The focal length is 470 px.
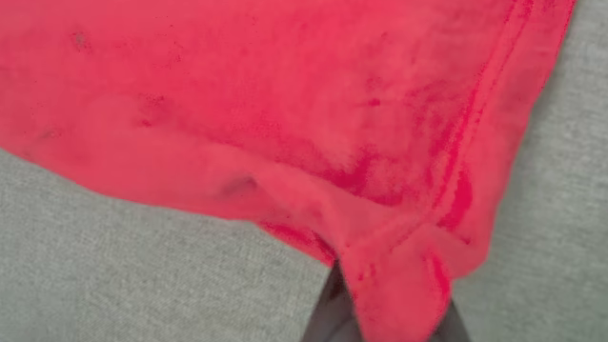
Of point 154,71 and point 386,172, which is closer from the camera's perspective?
point 386,172

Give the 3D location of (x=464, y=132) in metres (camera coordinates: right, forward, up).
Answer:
(0.045, 0.127, 0.011)

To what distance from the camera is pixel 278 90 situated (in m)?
0.157

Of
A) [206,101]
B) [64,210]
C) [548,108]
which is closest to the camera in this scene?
[548,108]

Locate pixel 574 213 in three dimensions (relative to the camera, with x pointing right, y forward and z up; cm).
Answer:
(7.4, 11.8, -1.2)

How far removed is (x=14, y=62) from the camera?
0.209 meters

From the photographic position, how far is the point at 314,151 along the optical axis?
0.148 m

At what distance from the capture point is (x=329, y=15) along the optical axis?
152mm

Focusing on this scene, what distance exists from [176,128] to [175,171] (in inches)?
0.64

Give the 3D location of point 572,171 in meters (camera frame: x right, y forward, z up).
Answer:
(0.074, 0.120, 0.000)

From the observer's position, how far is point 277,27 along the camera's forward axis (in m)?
0.160

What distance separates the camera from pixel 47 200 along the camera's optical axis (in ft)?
0.682

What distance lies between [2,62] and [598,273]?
0.236 metres

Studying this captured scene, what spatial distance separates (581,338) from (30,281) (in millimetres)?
216

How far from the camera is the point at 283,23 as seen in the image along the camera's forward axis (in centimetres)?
15.9

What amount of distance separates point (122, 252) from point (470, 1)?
0.501 feet

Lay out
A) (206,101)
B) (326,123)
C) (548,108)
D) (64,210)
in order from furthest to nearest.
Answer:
(64,210)
(206,101)
(326,123)
(548,108)

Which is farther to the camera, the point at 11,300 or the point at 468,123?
the point at 11,300

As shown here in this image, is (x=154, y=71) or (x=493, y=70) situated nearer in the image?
(x=493, y=70)

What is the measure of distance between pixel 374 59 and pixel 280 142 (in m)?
0.040

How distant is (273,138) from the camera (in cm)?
15.6

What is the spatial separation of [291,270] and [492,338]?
6.7 cm

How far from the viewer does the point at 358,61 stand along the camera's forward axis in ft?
0.470
